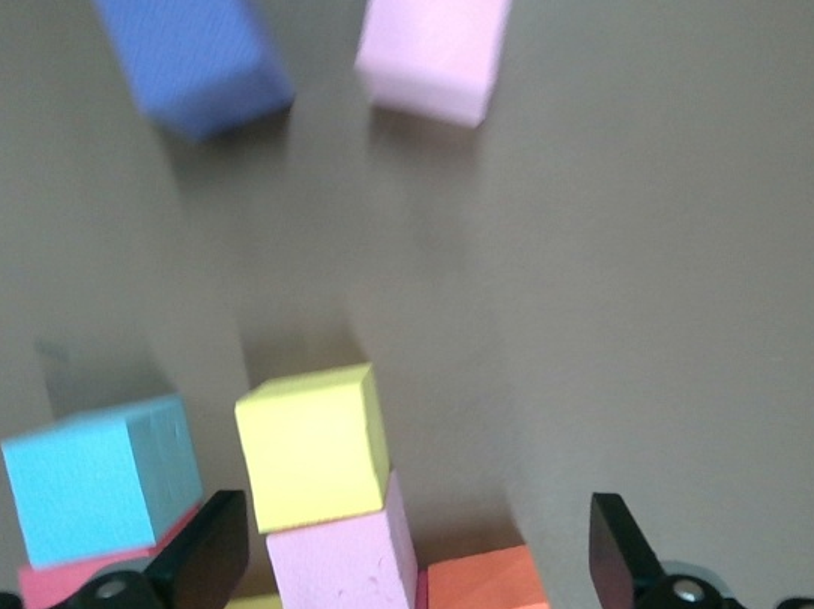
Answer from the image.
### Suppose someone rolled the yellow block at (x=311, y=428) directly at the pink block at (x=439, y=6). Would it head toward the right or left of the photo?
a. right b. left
a.

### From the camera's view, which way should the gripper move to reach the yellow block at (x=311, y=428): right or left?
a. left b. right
a.

